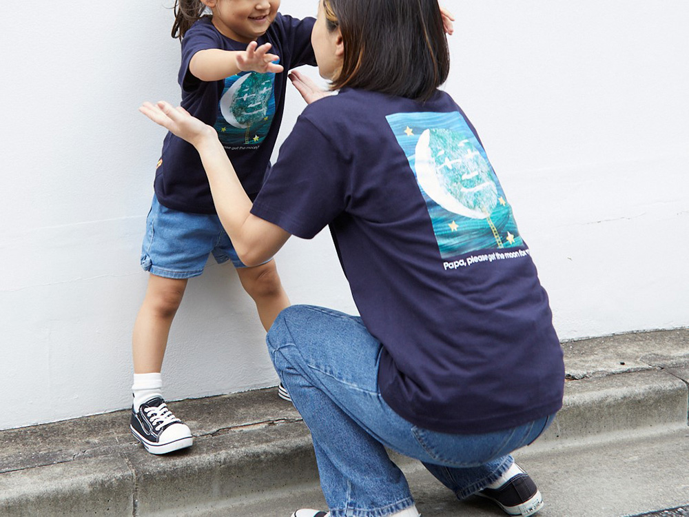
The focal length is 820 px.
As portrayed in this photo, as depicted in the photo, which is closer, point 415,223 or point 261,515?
point 415,223

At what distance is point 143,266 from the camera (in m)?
2.47

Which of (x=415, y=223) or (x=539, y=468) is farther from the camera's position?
(x=539, y=468)

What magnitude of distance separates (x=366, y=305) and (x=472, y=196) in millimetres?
344

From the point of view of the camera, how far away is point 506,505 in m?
2.21

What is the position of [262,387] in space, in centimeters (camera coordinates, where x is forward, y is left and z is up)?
(283, 28, -45)

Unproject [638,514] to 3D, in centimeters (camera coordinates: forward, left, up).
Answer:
(226, -81, -70)

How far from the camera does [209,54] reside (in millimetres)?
2088

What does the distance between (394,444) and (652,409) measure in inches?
50.2

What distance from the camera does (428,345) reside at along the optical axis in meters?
1.76

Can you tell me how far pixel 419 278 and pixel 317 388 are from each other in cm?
40

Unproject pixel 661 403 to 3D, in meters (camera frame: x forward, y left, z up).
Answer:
(2.76, -1.07, -0.49)

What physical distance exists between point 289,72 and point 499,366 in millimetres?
1109

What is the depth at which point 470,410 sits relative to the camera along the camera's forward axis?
5.77 ft

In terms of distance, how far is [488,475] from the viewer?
2.19 meters

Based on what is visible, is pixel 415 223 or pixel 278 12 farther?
pixel 278 12

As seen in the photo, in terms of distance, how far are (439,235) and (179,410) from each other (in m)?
1.26

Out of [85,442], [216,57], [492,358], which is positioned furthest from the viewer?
[85,442]

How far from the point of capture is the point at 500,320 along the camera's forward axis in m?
1.76

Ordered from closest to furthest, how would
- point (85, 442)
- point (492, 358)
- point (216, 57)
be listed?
point (492, 358) < point (216, 57) < point (85, 442)

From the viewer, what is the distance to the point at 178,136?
2035mm

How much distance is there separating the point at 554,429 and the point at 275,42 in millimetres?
1503

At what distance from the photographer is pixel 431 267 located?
1753 millimetres
